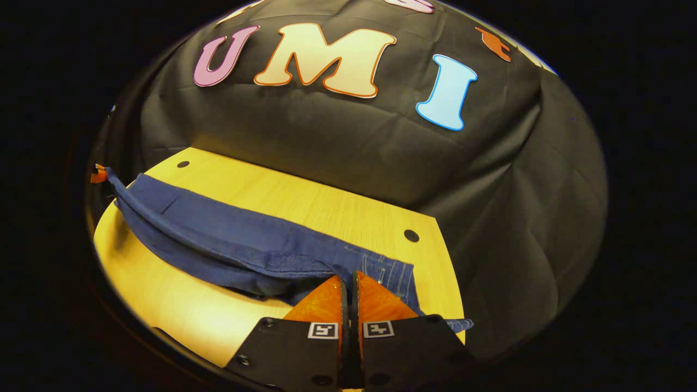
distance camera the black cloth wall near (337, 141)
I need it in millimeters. 503
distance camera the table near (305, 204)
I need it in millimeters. 489
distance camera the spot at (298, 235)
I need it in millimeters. 380
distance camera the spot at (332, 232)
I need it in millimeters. 432
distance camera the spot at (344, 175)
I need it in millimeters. 578
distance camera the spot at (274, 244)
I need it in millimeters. 334
